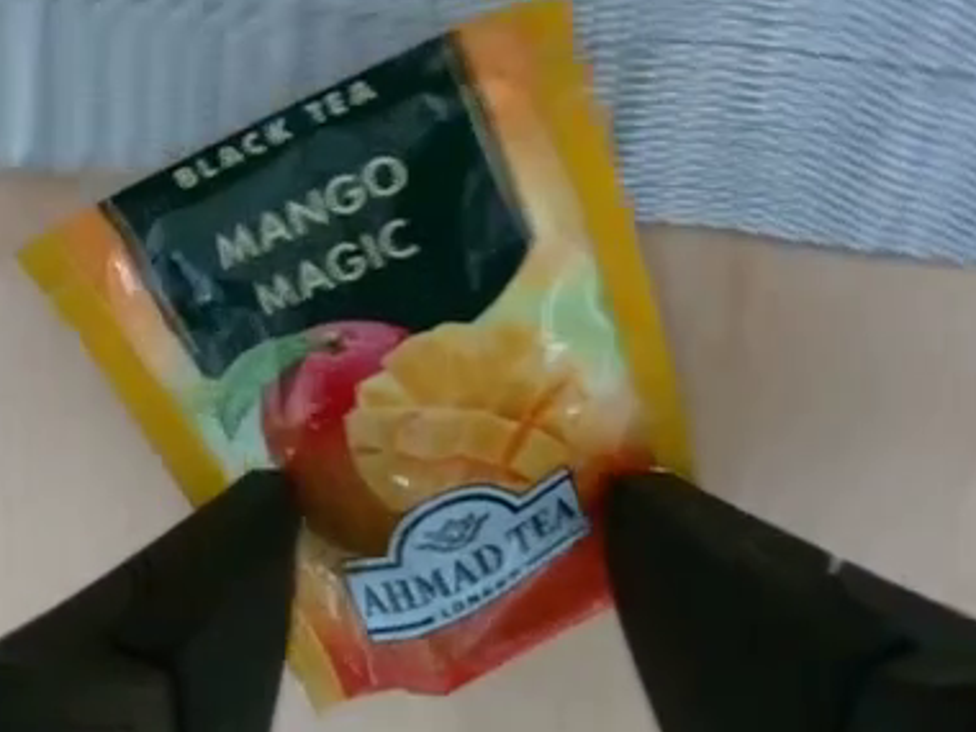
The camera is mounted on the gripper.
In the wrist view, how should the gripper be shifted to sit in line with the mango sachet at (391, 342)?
0.9 centimetres left and 2.5 centimetres up, roughly.
